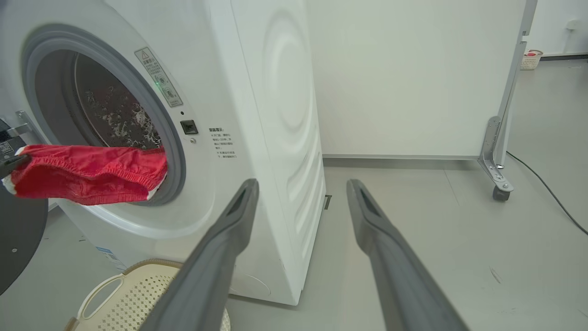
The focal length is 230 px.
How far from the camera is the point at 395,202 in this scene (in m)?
0.851

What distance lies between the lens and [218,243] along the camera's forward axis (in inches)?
2.98

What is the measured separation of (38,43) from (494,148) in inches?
51.00

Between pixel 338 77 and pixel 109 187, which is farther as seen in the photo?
pixel 338 77

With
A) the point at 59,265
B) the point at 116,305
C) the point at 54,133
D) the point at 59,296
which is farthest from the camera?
the point at 59,265

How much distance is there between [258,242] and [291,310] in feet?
0.869

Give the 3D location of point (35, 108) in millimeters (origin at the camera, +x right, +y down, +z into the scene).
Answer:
(-498, -148, 423)

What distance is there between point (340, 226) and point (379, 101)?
0.501 meters

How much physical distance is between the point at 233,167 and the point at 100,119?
41.8 cm

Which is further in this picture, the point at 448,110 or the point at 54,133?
the point at 448,110

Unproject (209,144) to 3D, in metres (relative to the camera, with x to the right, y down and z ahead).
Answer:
(-0.115, -0.057, 0.327)

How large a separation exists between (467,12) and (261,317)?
106.2 centimetres

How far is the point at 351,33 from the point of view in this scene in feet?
2.496

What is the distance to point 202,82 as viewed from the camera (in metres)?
0.278

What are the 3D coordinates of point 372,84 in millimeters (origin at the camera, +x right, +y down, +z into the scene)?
(314, -370, 831)

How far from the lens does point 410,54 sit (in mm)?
744

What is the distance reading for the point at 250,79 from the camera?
12.43 inches

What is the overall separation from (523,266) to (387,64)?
733mm

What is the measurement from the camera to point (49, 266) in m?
0.861

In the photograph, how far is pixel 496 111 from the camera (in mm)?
765

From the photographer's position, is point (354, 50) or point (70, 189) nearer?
point (70, 189)

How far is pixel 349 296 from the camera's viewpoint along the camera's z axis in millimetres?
584

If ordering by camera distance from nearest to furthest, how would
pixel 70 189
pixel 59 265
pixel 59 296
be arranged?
pixel 70 189
pixel 59 296
pixel 59 265
